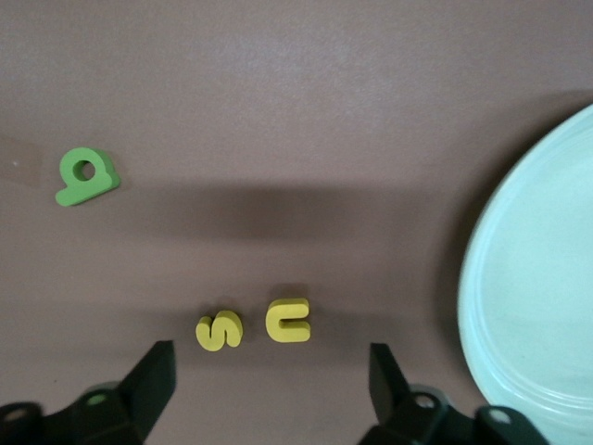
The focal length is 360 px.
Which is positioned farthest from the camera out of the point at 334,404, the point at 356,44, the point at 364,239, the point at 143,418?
the point at 334,404

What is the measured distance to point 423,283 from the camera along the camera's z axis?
199 mm

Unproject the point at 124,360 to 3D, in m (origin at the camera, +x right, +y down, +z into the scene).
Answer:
(-0.105, 0.082, 0.214)

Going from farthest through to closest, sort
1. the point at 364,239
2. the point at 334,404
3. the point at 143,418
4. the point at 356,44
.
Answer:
the point at 334,404, the point at 364,239, the point at 356,44, the point at 143,418

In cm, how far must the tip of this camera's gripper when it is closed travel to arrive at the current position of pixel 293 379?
6.1

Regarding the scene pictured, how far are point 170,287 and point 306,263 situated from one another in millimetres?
78

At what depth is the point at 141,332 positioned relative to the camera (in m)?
0.210

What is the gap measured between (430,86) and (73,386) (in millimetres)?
267

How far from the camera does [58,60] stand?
17.8 centimetres

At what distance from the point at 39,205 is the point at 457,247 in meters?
0.229

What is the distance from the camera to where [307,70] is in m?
0.177

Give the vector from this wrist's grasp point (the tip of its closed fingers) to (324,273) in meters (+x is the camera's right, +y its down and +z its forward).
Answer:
(0.025, -0.032, 0.035)

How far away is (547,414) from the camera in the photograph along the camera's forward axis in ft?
0.659

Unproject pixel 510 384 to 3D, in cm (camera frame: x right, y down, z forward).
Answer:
(11.9, 9.0, 19.9)

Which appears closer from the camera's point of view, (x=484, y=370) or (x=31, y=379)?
(x=484, y=370)

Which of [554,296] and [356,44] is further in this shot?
[554,296]

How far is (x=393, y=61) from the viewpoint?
0.575 feet

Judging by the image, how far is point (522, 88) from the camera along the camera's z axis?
0.176m

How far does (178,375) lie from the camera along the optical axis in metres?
0.215

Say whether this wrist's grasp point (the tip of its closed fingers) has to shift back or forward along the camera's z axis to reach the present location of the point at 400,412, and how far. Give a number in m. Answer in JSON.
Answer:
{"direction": "back", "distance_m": 0.061}

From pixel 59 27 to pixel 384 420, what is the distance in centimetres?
22.6

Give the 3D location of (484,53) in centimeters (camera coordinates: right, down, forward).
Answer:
(9.0, -8.3, 17.3)

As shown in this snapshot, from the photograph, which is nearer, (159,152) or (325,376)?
(159,152)

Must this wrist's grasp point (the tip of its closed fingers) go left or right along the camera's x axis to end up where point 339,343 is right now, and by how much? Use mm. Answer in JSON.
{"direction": "right", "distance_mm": 34}

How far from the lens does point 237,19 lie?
17.3 centimetres

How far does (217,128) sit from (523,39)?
15.6cm

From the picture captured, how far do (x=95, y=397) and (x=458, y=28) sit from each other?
0.212 meters
